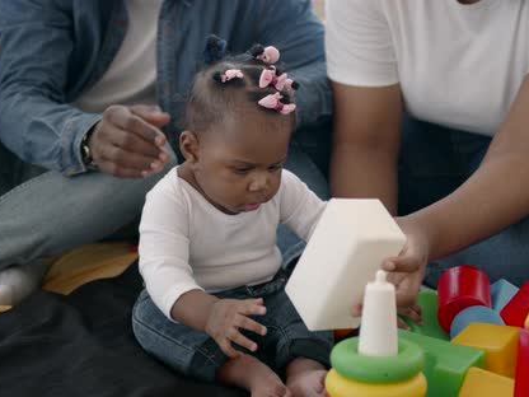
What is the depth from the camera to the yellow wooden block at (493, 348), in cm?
88.0
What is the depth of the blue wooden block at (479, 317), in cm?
99.1
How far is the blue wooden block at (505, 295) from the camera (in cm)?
108.4
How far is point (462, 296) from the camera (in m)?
1.05
